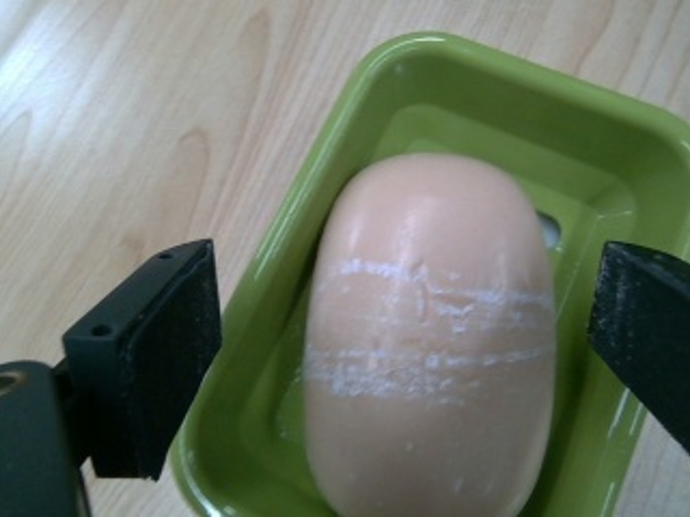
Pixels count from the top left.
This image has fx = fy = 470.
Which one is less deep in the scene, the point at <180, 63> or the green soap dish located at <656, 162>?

the green soap dish located at <656, 162>

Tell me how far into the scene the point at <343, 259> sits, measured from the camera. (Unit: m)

approximately 0.095 m

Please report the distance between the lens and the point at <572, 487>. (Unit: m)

approximately 0.096 m

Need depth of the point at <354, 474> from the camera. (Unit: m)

approximately 0.088 m

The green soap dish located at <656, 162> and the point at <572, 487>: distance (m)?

approximately 0.077 m

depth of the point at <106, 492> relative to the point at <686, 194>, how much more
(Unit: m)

approximately 0.036 m

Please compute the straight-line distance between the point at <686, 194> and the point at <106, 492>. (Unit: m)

approximately 0.172 m

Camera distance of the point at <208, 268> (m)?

approximately 0.092 m

